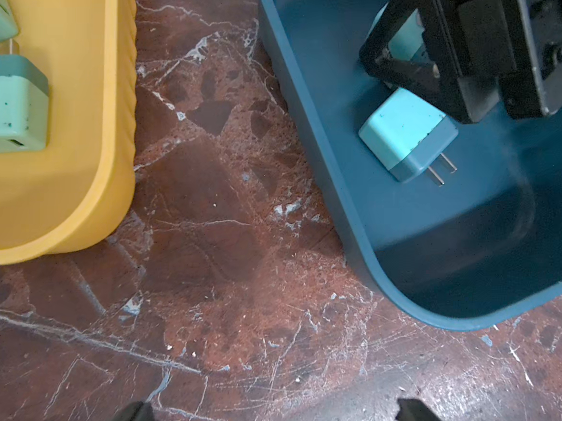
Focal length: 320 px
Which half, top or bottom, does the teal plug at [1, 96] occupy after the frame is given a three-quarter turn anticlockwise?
Top.

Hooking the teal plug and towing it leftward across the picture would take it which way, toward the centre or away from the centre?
Away from the centre.

